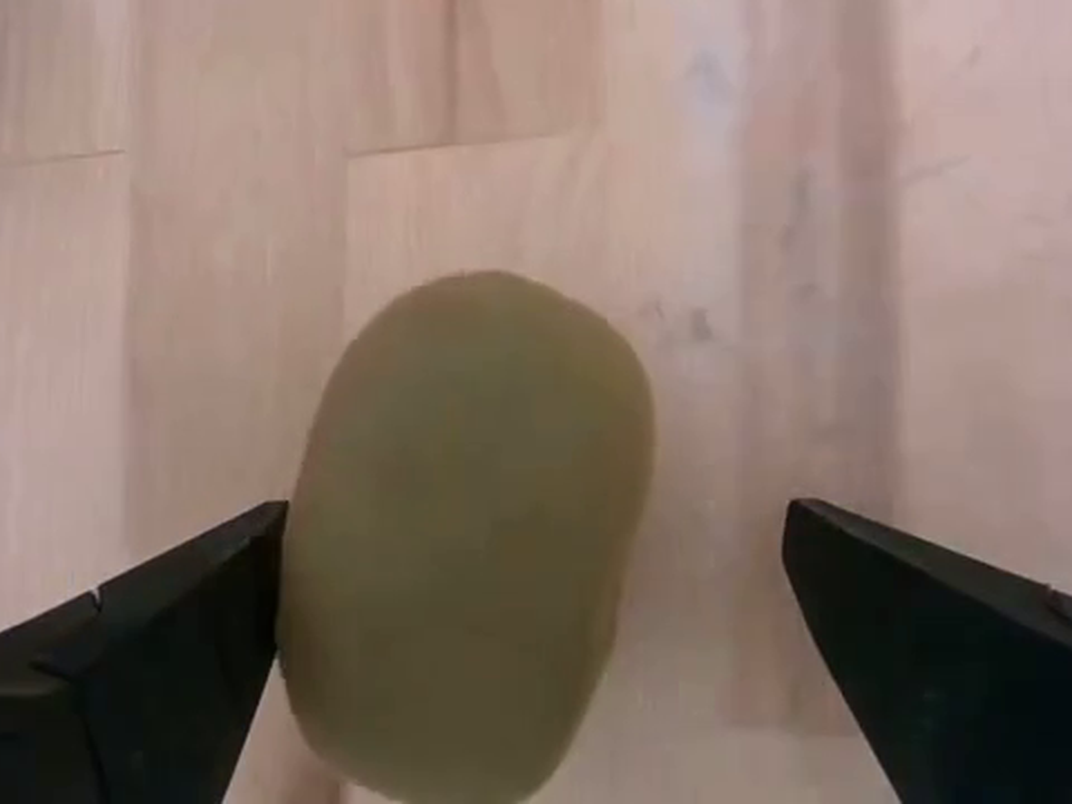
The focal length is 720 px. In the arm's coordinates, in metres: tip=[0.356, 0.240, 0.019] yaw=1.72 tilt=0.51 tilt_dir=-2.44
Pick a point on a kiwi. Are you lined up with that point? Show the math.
Kiwi: pixel (465, 532)
Going straight down, the gripper lands at: (537, 529)
Offset right in the image: about -0.004 m
Offset up in the image: about 0.002 m
Image right, in the arm's axes = (cos(yaw), sin(yaw)) = (cos(1.72), sin(1.72)) = (-0.149, 0.989)
Image up, in the arm's axes = (-sin(yaw), cos(yaw)) = (-0.989, -0.149)
Move = offset right * image right + offset up * image up = -0.004 * (-0.149, 0.989) + 0.002 * (-0.989, -0.149) = (-0.001, -0.004) m
Goal = tip + move = (0.356, 0.240) + (-0.001, -0.004) = (0.355, 0.236) m
Distance to move = sqrt((-0.001)^2 + (-0.004)^2) = 0.004 m
Lined up (within 0.02 m)? 0.004 < 0.02, so yes
